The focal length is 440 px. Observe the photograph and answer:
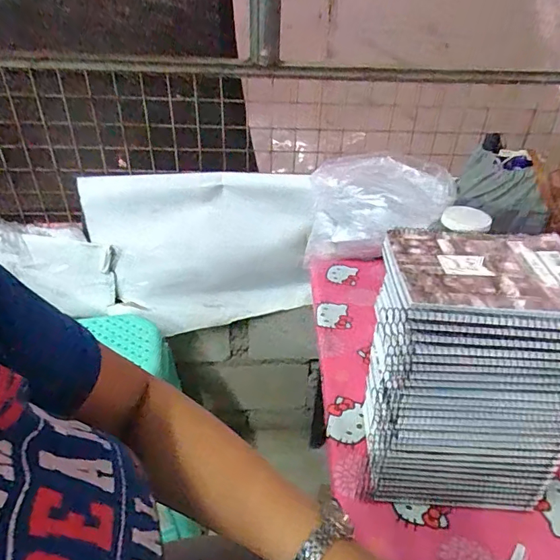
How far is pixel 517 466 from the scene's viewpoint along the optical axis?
50.7 cm

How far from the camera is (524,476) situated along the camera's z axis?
0.515 metres

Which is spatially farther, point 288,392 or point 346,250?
point 288,392

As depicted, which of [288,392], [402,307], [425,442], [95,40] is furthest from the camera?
[288,392]

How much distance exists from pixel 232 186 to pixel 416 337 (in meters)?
0.726

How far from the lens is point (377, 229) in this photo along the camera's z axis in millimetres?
902

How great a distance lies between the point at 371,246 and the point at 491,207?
0.878ft

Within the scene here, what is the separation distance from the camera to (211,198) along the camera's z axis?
1.043m

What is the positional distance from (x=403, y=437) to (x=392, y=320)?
0.166m

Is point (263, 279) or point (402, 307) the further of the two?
point (263, 279)

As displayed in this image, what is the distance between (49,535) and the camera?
0.723ft

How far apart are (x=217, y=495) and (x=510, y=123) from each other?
1043mm

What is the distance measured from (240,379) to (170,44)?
0.896 m

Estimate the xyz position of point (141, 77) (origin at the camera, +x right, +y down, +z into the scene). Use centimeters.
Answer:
(-28.7, -42.0, 91.2)

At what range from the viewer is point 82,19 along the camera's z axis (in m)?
0.920

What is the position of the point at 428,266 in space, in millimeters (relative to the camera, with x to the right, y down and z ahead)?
(155, -14, 457)

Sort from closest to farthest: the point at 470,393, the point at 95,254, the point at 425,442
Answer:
the point at 470,393
the point at 425,442
the point at 95,254

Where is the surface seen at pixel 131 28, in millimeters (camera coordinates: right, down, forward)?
(-319, -541, 947)

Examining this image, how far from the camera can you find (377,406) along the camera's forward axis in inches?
18.13

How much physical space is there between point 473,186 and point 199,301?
711 mm

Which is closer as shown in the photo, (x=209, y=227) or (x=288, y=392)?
(x=209, y=227)

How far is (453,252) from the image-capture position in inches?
18.79

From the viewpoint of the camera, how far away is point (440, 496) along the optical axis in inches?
21.19
